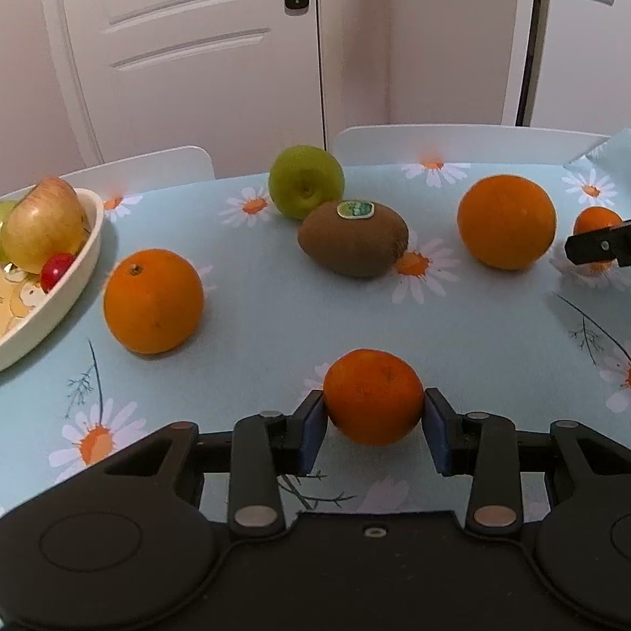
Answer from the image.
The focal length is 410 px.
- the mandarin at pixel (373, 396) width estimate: 34 millimeters
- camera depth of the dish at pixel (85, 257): 207 millimeters
